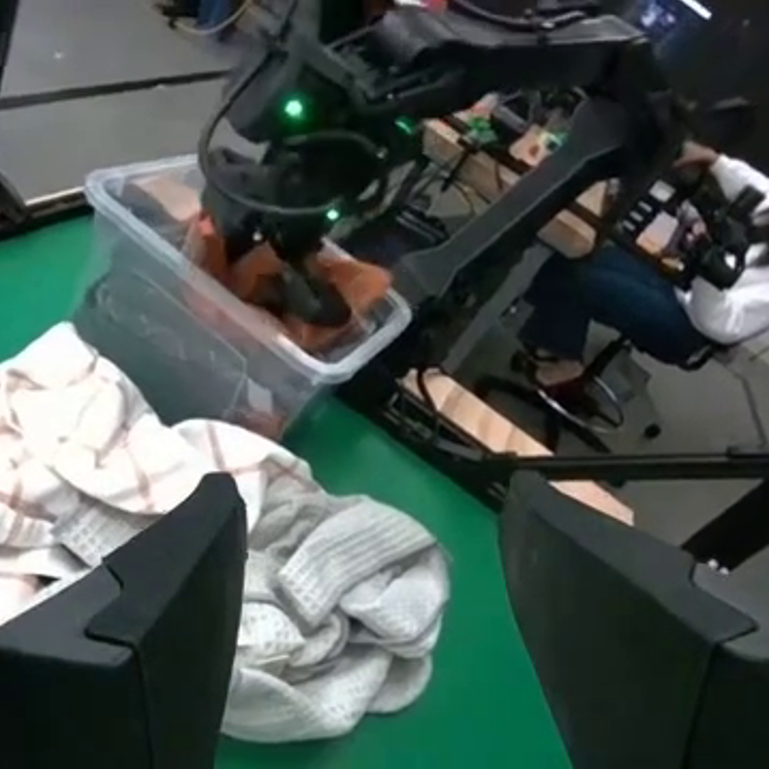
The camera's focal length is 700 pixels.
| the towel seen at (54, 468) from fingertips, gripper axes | left by 176 mm / down by 147 mm / forward by 312 mm |
